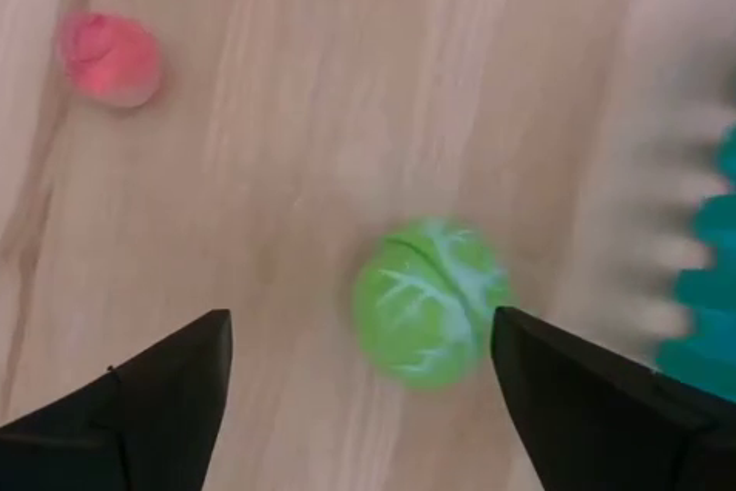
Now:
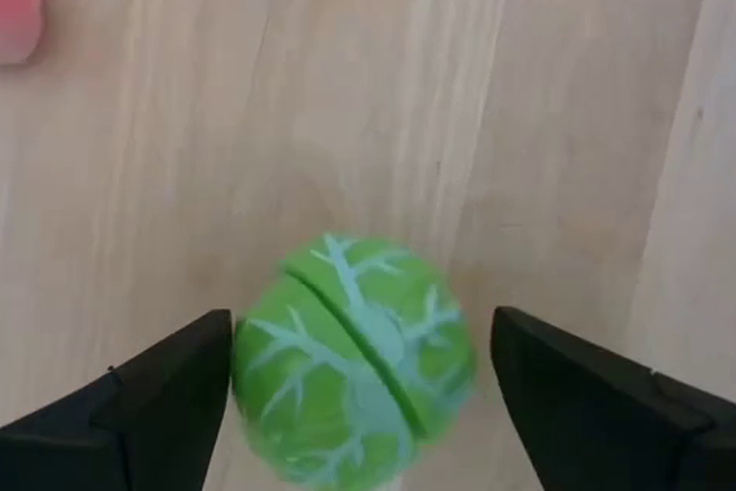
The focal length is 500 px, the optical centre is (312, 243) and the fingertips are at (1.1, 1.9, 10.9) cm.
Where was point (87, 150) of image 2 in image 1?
[183, 170]
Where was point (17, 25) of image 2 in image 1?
[147, 82]
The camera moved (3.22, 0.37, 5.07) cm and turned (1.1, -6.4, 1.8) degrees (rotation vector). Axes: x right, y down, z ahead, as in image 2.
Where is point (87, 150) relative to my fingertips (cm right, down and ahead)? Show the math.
Same point in image 1: (183, 170)
Lens distortion: small
Without the rotation = (183, 170) rotated by (-1.1, 6.4, -1.8) degrees = (239, 184)
Shift in x = 239 - 87 = 152 px
Pixels from centre = 239 - 312 = -73 px
Depth = (focal length · move right - pixels from centre · move ahead) / shift = (500 · 3.22 - (-73) · 5.07) / 152 = (1610 - (-370.11)) / 152 = 1980.11 / 152 = 13.0 cm
Right of the camera = (x - centre x) · depth / focal length = (87 - 312) · 13.0 / 500 = -5.8 cm
Down from the camera = (y - centre y) · depth / focal length = (150 - 243) · 13.0 / 500 = -2.4 cm
Offset = (right, down, depth) - fingertips = (-5.8, -2.4, 13.0) - (1.1, 1.9, 10.9) = (-6.9, -4.3, 2.1) cm
Between the fingers? no
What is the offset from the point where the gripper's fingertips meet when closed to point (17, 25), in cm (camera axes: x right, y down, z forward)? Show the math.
Same point in image 1: (147, 82)
Lens distortion: small
Without the rotation = (147, 82) rotated by (-1.1, 6.4, -1.8) degrees = (203, 101)
Shift in x = 203 - 17 = 186 px
Pixels from centre = 203 - 312 = -109 px
Depth = (focal length · move right - pixels from centre · move ahead) / shift = (500 · 3.22 - (-109) · 5.07) / 186 = (1610 - (-552.63)) / 186 = 2162.63 / 186 = 11.6 cm
Right of the camera = (x - centre x) · depth / focal length = (17 - 312) · 11.6 / 500 = -6.8 cm
Down from the camera = (y - centre y) · depth / focal length = (25 - 243) · 11.6 / 500 = -5.1 cm
Offset = (right, down, depth) - fingertips = (-6.8, -5.1, 11.6) - (1.1, 1.9, 10.9) = (-7.9, -7.0, 0.7) cm
Between the fingers? no
